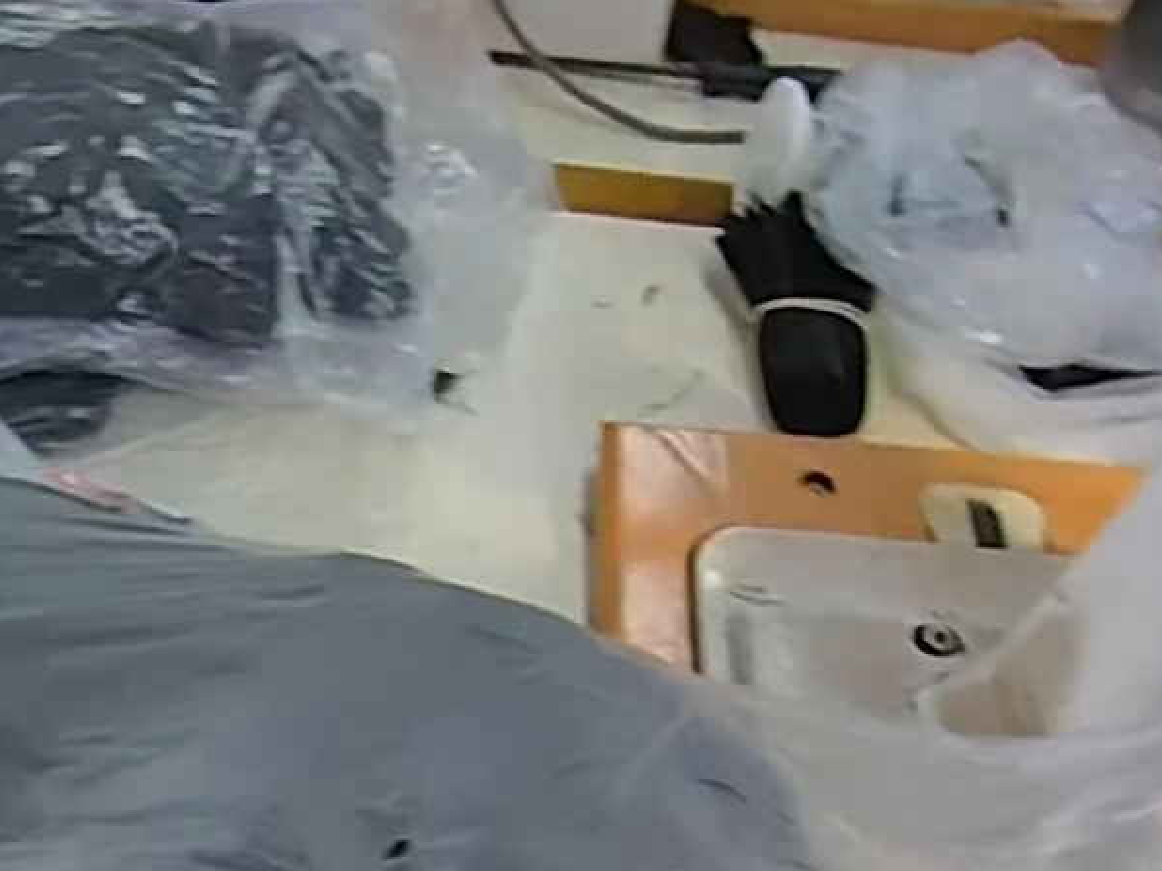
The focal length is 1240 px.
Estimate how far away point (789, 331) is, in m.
0.524
